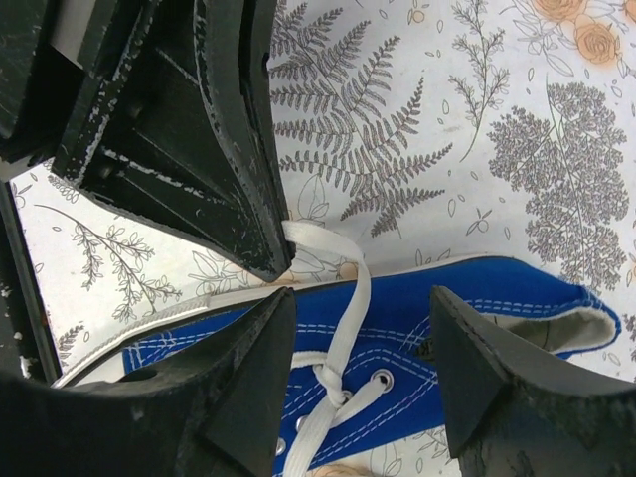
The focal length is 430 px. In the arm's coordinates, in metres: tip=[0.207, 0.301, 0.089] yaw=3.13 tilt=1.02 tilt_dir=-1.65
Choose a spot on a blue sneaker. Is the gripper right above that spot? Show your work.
Blue sneaker: pixel (364, 397)
Spot straight below the gripper: (353, 297)
Gap right in the picture ≈ 0.003 m
Gap up in the picture ≈ -0.039 m
Picture right, in the arm's axes = (cos(yaw), sin(yaw)) = (cos(3.13), sin(3.13)) = (-1.000, 0.012)
Picture up, in the arm's axes = (-sin(yaw), cos(yaw)) = (-0.012, -1.000)
Move = gap right × picture right + gap up × picture up = 0.003 × (-1.000, 0.012) + (-0.039) × (-0.012, -1.000) = (-0.003, 0.039) m
New position = tip + move = (0.207, 0.301) + (-0.003, 0.039) = (0.204, 0.340) m
Length of the move = √((-0.003)² + 0.039²) = 0.039 m
Lined up (within 0.02 m)? 0.039 ≥ 0.02, so no
